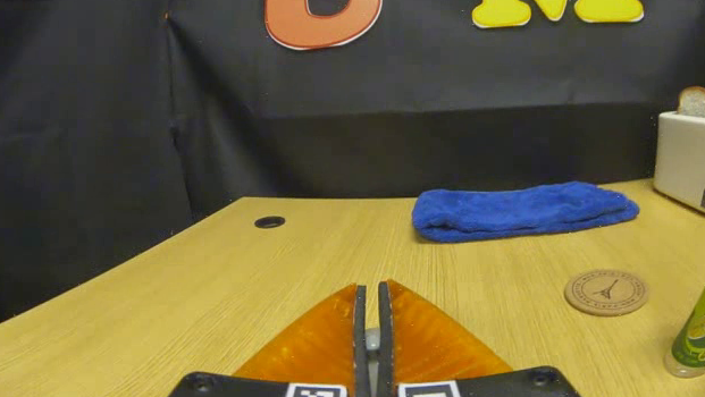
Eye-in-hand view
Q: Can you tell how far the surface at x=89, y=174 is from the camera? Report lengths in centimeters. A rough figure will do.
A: 66
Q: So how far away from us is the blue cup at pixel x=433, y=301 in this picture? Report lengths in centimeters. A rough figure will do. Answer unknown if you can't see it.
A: unknown
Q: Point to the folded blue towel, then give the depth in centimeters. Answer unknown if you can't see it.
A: x=521, y=211, 48 cm
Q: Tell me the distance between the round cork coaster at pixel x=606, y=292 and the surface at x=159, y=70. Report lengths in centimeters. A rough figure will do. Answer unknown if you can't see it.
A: 97
